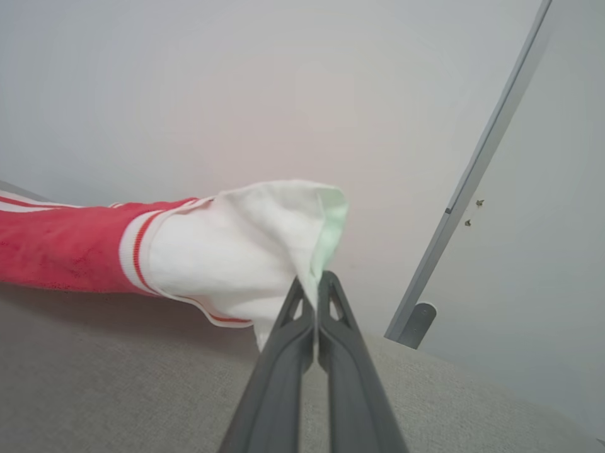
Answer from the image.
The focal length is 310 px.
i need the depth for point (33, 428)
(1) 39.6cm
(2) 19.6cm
2
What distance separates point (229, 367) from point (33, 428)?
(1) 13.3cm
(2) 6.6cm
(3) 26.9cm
1
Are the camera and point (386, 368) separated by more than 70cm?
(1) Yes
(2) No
2
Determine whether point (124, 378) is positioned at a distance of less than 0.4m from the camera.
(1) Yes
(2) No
1
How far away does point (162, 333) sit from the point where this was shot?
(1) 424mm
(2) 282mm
2
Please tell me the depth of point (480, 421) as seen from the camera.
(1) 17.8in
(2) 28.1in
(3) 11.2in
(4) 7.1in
3
